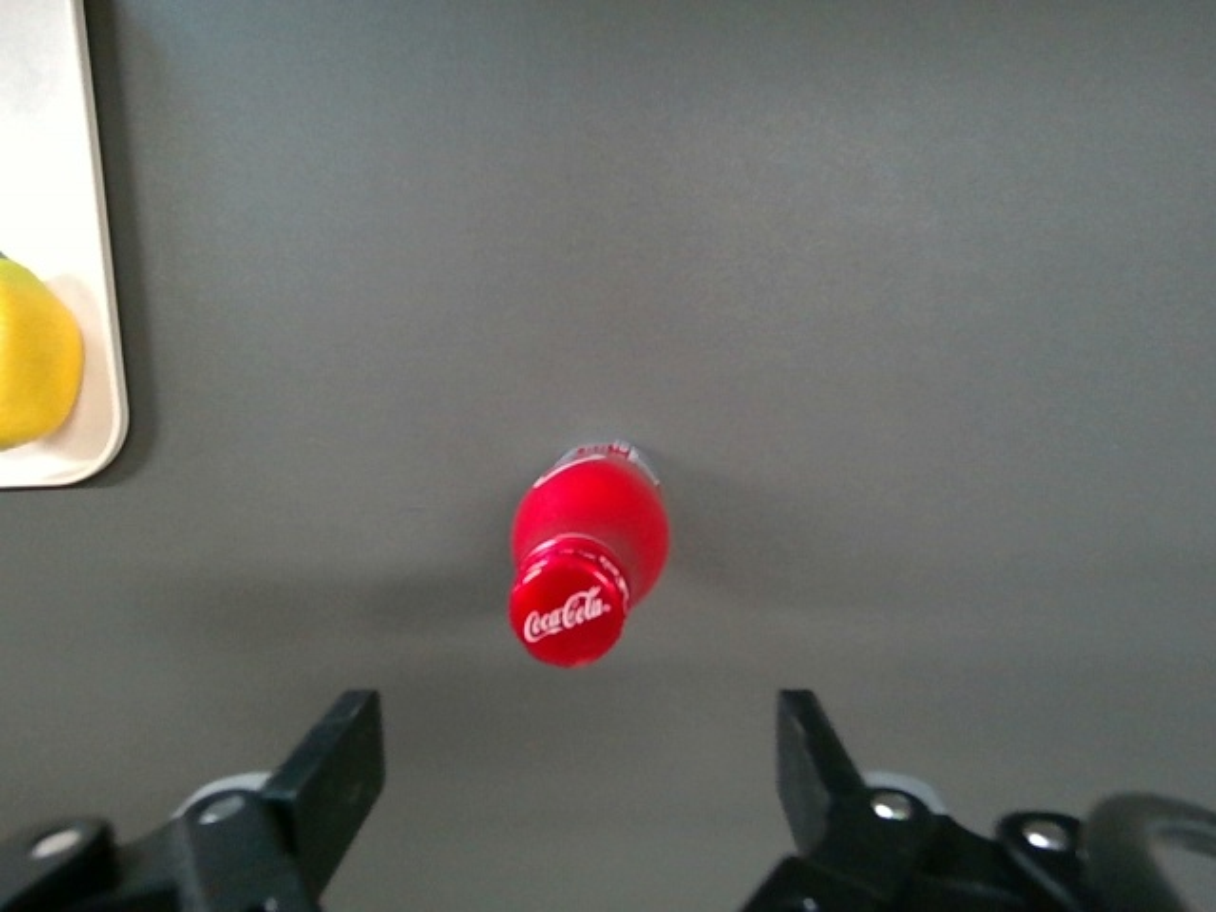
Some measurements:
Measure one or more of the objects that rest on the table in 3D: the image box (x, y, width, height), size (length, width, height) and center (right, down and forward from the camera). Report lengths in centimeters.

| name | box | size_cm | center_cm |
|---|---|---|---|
| red coca-cola bottle | [509, 441, 160, 226] | [4.2, 4.2, 17.8] | [-0.3, 1.8, 25.6] |

